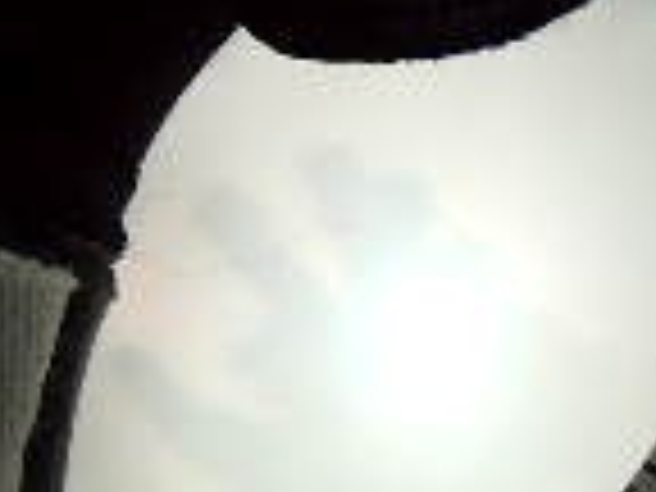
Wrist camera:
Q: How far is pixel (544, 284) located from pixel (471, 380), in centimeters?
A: ~7.8 cm
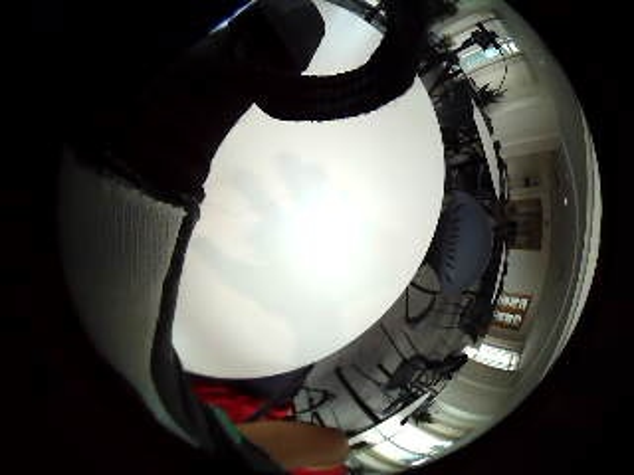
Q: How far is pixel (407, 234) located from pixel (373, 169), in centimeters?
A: ~13.6 cm
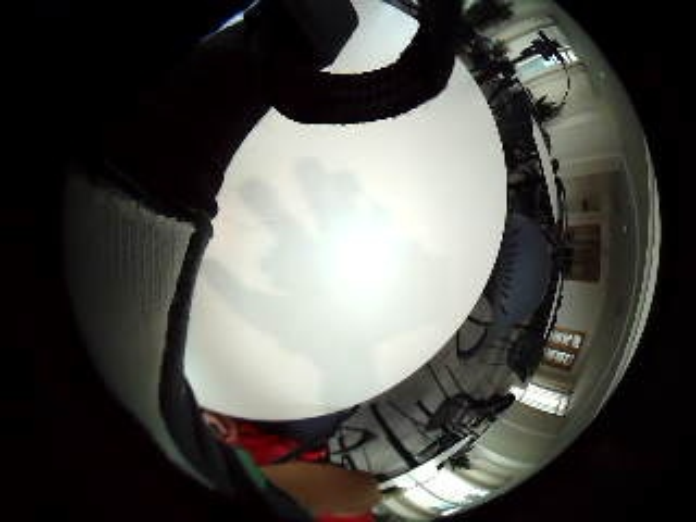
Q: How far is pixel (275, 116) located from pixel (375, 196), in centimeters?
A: ~14.2 cm
